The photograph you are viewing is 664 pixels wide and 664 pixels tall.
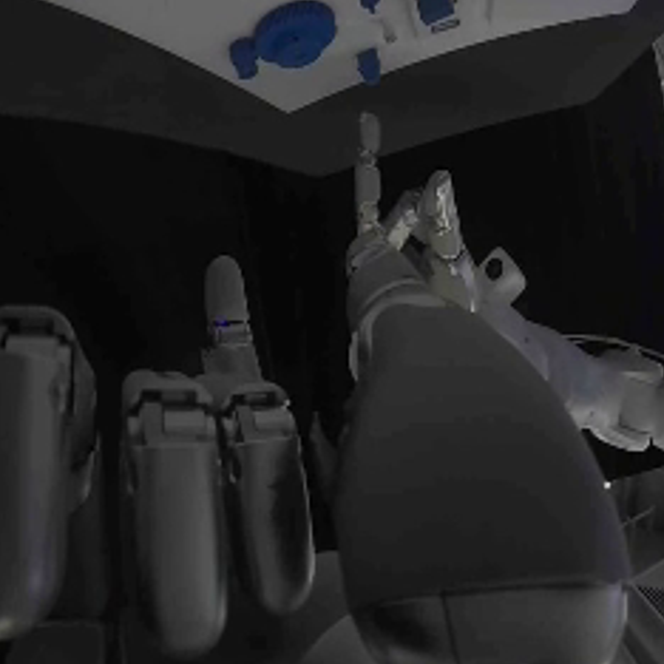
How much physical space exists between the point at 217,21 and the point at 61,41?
0.102 metres

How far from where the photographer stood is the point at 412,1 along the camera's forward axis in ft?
0.767

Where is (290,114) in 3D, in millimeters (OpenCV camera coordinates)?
(-48, -210, 430)

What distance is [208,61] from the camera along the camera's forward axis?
0.255 m

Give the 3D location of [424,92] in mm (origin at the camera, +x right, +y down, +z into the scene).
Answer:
(123, -252, 457)

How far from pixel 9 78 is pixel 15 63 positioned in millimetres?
16

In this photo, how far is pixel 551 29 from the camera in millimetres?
311

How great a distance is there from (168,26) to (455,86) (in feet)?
1.258

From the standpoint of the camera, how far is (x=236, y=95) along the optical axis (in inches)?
13.41

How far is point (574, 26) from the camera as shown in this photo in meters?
0.305

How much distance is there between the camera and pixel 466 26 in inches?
11.49

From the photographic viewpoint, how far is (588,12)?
27.0cm

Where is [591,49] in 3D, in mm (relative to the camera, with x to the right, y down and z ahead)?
(325, -279, 362)

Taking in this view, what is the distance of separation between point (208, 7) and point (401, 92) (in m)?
0.304

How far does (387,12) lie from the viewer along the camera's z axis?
0.256 meters

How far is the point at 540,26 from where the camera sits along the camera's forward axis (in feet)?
0.989

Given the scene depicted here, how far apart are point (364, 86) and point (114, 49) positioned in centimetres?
27.7
